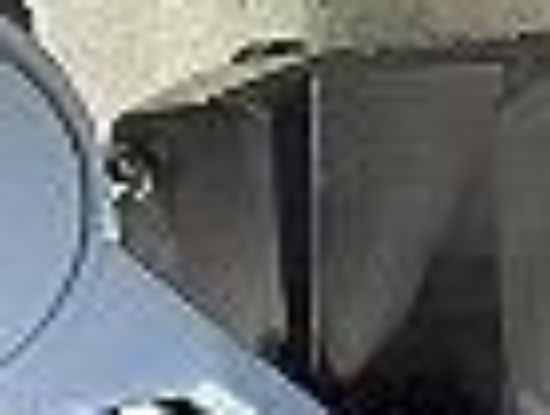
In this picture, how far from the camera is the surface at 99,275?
27.8 cm.
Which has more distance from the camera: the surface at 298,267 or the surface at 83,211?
The surface at 298,267.
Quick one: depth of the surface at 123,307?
29.1 cm.
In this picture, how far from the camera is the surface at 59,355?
27.5 cm.
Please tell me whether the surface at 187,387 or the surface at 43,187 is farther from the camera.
The surface at 187,387.
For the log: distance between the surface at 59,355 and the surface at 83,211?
5.2 cm.
